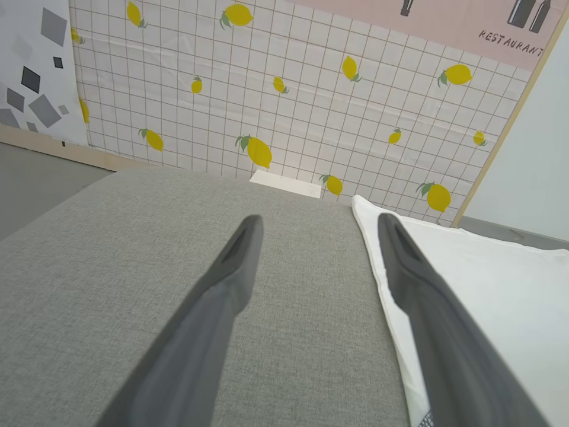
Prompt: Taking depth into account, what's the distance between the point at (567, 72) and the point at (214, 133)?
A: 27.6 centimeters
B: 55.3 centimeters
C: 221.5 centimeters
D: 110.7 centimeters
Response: D

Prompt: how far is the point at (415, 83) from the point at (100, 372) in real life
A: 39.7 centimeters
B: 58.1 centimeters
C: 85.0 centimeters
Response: C

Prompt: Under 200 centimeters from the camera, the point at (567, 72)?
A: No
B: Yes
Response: B

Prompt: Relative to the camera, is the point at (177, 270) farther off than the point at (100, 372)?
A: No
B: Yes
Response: B

